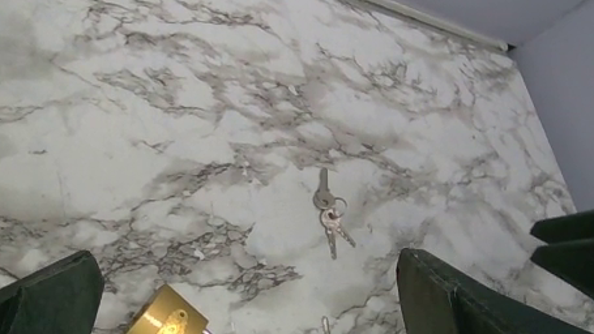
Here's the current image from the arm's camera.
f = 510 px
**Question:** Suppose the camera were aimed squarely at the brass padlock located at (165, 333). Which way, right or left, should it pan to center the thin silver key located at (329, 219)?
a: right b: left
**Answer:** a: right

**Question:** Trimming the image upward from its lower edge, which of the thin silver key located at (329, 219) or the brass padlock is the first to be trimmed off?
a: the thin silver key b: the brass padlock
**Answer:** b: the brass padlock

**Question:** To crop this photo so the brass padlock is cut out but the thin silver key located at (329, 219) stays in, which side should be trimmed: right or left?
a: right b: left
**Answer:** b: left

**Question:** If the image is read out row by row starting from the top, is the brass padlock reached after the thin silver key located at (329, 219)?
a: yes b: no
**Answer:** a: yes

**Question:** If the thin silver key located at (329, 219) and the brass padlock swapped places, would the thin silver key located at (329, 219) end up farther from the camera than it is now?
a: yes b: no
**Answer:** b: no

**Question:** Suppose a lens blur is added that grows stronger with distance from the camera. Which of the brass padlock or the thin silver key located at (329, 219) would be less blurred?
a: the brass padlock b: the thin silver key
**Answer:** a: the brass padlock

